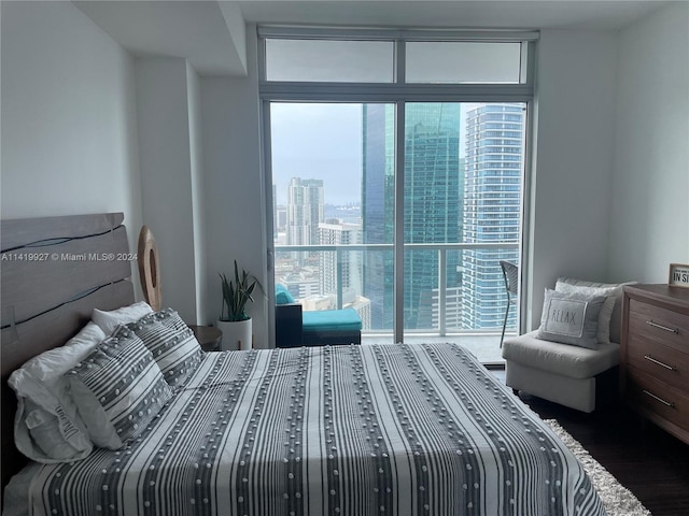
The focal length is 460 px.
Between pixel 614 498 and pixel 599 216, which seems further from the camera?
pixel 599 216

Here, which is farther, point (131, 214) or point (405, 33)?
point (405, 33)

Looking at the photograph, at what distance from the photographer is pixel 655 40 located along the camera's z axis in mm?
3311

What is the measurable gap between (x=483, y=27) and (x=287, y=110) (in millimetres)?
1665

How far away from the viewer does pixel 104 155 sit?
2.54 m

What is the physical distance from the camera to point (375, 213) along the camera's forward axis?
3.88 m

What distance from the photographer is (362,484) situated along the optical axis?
4.88ft

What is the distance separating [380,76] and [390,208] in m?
1.05

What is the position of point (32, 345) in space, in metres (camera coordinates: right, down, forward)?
(-1.15, 0.32, 1.69)

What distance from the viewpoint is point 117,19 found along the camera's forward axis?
2381 millimetres

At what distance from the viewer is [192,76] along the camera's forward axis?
10.6 feet

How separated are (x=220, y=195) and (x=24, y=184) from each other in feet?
6.12

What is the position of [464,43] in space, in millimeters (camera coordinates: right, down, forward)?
(969, -1734, 3723)

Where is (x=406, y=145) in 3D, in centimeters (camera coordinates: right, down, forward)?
(51, -93, 382)

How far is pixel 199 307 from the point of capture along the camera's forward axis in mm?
3365

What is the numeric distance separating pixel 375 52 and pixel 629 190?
2.28 m

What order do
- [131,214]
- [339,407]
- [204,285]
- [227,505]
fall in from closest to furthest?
[227,505]
[339,407]
[131,214]
[204,285]

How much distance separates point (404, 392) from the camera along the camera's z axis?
206cm

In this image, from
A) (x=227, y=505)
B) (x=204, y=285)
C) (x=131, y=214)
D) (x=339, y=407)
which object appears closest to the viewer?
(x=227, y=505)

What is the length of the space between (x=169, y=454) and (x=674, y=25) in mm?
3929

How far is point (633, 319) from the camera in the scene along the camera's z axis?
2.89 meters

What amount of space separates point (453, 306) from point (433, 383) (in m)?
2.00
